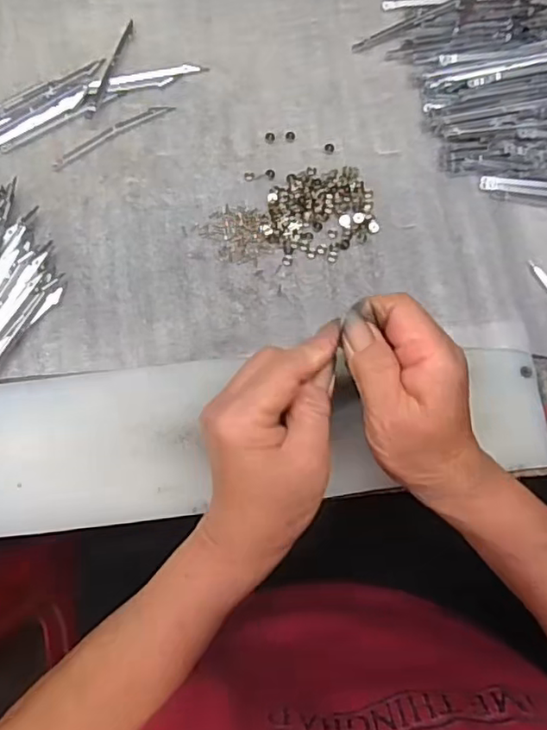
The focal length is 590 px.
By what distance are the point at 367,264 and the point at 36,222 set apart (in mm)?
224

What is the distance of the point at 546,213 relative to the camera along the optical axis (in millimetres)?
417

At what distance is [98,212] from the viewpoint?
15.26 inches

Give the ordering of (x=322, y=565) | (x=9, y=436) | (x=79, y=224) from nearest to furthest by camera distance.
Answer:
1. (x=9, y=436)
2. (x=79, y=224)
3. (x=322, y=565)

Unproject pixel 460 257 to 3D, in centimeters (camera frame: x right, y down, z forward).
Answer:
(12.1, -7.2, 40.0)

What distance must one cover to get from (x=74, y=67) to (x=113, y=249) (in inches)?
5.59

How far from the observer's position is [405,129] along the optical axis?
41.8 centimetres

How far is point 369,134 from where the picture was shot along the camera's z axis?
41.7 centimetres

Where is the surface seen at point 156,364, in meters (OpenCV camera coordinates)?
(-0.075, -0.001, 0.369)

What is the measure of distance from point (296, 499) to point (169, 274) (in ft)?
0.601

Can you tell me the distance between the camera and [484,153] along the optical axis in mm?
414

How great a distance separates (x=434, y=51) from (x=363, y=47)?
1.95 inches

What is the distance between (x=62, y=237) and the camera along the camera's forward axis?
38.1 centimetres

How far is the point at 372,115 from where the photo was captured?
0.419 meters

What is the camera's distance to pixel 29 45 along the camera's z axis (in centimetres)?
40.5

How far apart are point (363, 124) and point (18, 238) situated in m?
0.251

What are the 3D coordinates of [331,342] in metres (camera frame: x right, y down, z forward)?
(0.027, -0.011, 0.287)

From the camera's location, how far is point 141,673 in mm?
274

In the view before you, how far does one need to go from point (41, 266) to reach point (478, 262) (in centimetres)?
28.8

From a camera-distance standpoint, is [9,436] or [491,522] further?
[9,436]

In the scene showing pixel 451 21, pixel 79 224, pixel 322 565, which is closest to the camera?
pixel 79 224

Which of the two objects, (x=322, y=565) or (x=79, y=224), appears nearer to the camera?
(x=79, y=224)

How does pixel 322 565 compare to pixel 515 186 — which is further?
pixel 322 565
